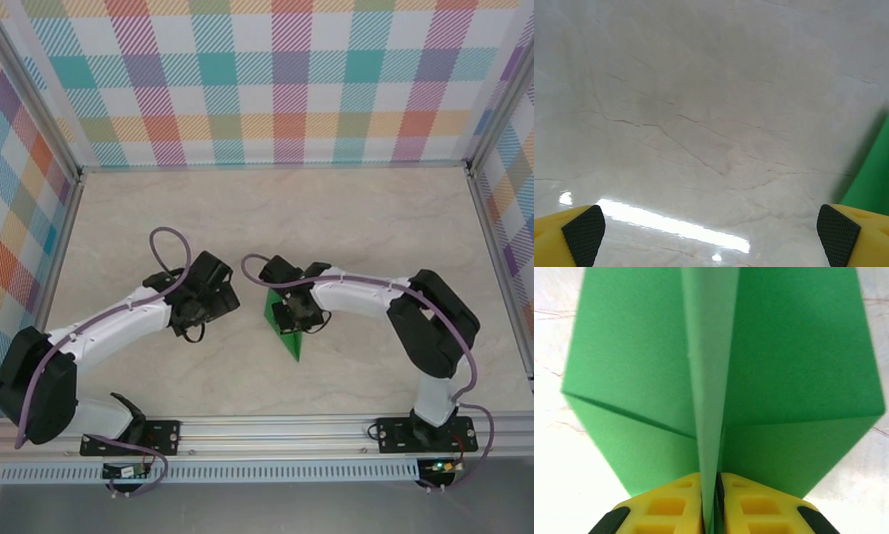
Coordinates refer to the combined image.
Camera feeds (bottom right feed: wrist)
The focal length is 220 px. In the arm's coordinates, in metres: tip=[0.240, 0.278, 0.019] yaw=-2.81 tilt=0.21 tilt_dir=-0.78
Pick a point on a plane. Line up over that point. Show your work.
Plane: pixel (789, 367)
Going straight down, the gripper lands at: (712, 483)
Gap right in the image ≈ 0.028 m
Gap up in the image ≈ 0.050 m
Image right, in the arm's axes = (cos(yaw), sin(yaw)) = (cos(-2.81), sin(-2.81)) = (-0.946, -0.326)
Image up, in the arm's axes = (-sin(yaw), cos(yaw)) = (0.326, -0.946)
Move = gap right × image right + gap up × image up = 0.028 × (-0.946, -0.326) + 0.050 × (0.326, -0.946) = (-0.010, -0.056) m
Target = tip + move = (0.240, 0.278) + (-0.010, -0.056) = (0.230, 0.222) m
Distance to move = √((-0.010)² + (-0.056)²) = 0.057 m
Lined up already (within 0.02 m)? 0.057 ≥ 0.02, so no
